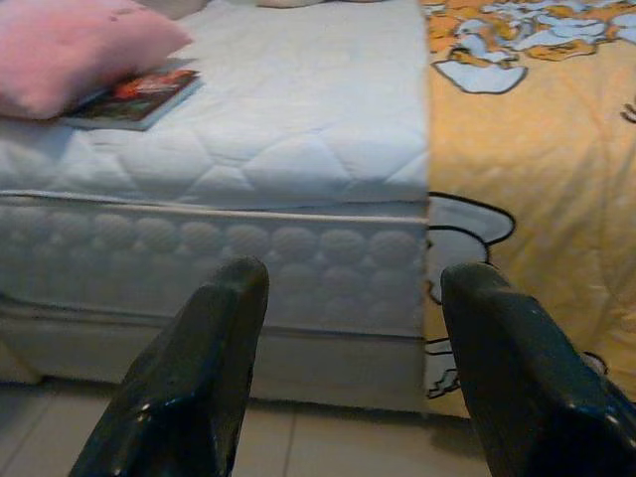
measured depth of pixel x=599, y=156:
453 millimeters
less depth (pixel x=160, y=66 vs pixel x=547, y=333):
Pixel x=547, y=333
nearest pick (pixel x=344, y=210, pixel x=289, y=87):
Pixel x=344, y=210
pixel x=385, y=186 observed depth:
504 millimeters
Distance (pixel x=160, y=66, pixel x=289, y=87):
311 millimeters
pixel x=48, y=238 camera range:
615 millimeters
